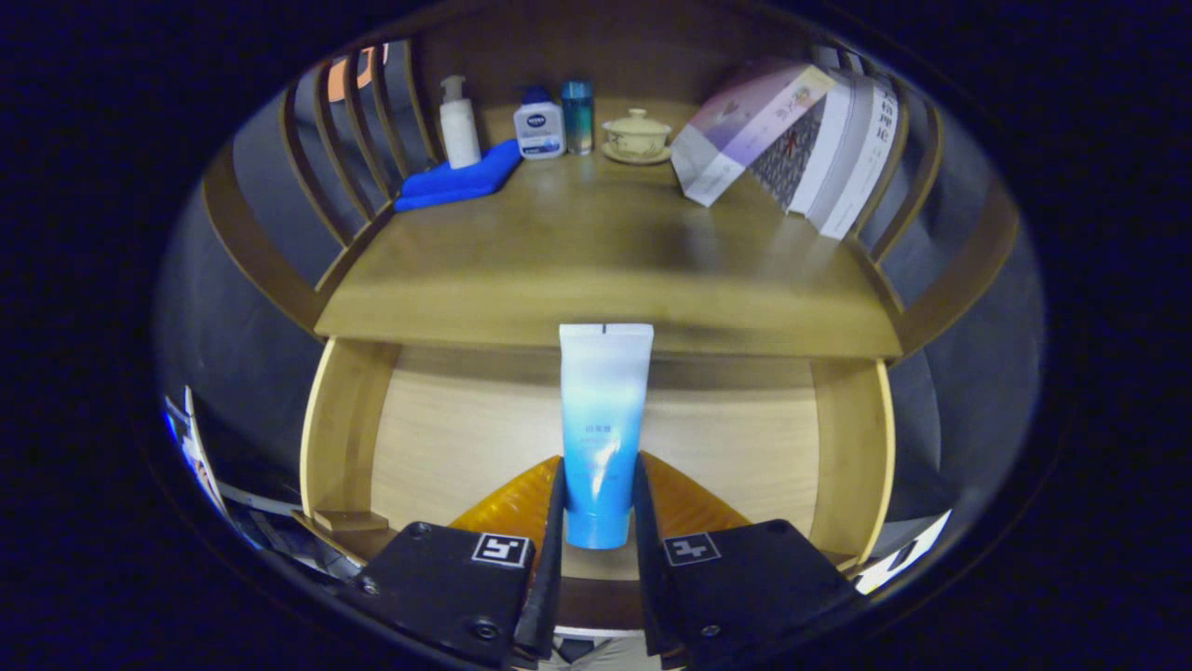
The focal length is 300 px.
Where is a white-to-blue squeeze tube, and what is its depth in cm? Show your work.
Pixel: (602, 429)
Endpoints: (562, 437), (639, 437)
Size in pixels = 639 − 562 = 77 px
Physical size ≈ 3.2 cm
Depth = focal length × physical size / size in pixels = 300 × 3.2 / 77 = 12.5 cm
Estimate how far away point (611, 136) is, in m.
0.268
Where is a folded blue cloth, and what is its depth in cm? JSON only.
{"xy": [457, 180], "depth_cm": 25.8}
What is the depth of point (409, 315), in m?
0.186
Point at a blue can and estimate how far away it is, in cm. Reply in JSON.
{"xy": [578, 116], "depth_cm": 27.0}
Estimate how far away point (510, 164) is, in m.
0.295
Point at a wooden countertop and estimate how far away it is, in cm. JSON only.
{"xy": [605, 261], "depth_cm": 20.8}
